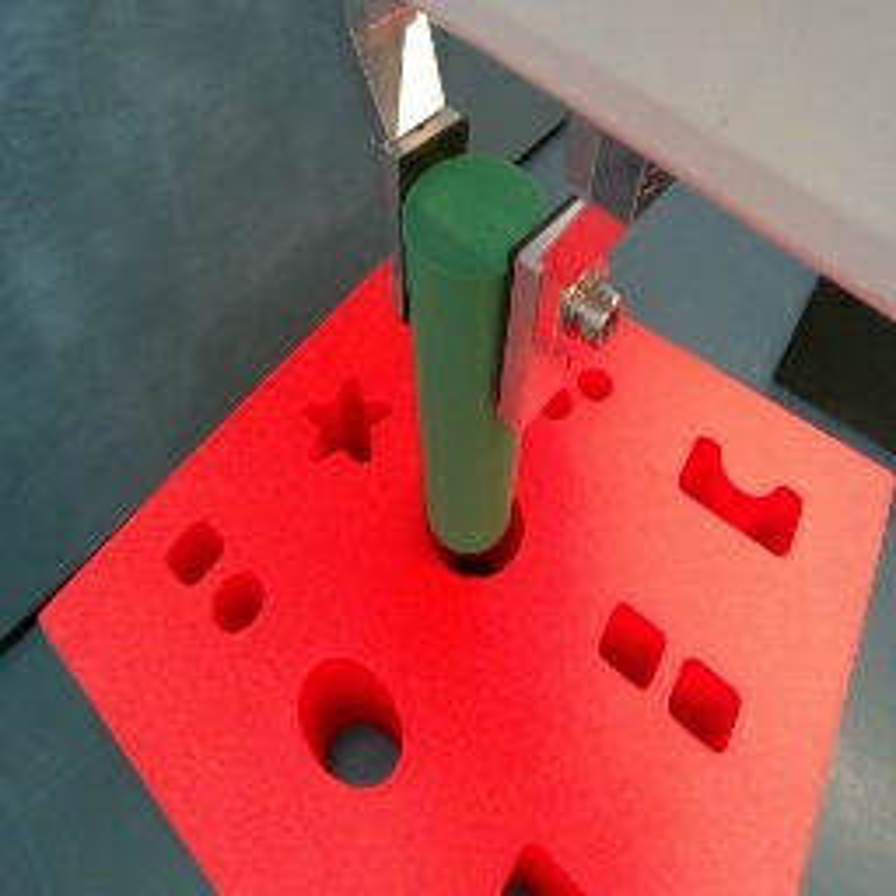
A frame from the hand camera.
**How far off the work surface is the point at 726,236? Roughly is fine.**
Its height is 0 centimeters.

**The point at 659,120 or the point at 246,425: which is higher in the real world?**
It's the point at 659,120.

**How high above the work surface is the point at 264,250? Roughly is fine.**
Its height is 4 centimeters.

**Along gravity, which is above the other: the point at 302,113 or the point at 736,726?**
It's the point at 302,113.

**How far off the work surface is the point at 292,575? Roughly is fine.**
It's 5 centimeters up.

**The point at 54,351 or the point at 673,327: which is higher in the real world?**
It's the point at 54,351.

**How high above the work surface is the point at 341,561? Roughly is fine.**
It's 5 centimeters up.

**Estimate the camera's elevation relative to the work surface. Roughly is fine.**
The camera is at 22 centimeters.

